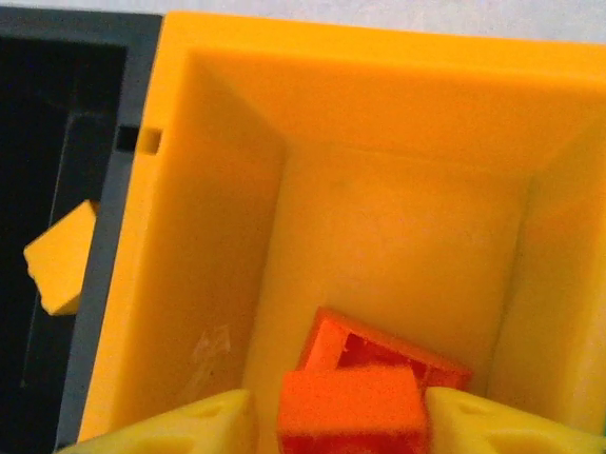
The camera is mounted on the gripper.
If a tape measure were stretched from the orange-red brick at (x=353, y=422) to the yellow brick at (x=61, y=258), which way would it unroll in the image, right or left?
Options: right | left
left

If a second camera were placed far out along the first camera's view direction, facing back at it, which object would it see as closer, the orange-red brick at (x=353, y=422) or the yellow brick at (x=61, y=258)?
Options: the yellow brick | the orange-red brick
the yellow brick

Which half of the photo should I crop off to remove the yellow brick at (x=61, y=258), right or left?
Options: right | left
left

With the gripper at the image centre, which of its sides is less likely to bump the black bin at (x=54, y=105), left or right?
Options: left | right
right

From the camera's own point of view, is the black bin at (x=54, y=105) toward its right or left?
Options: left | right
left

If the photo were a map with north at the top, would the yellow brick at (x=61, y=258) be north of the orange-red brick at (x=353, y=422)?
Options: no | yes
yes

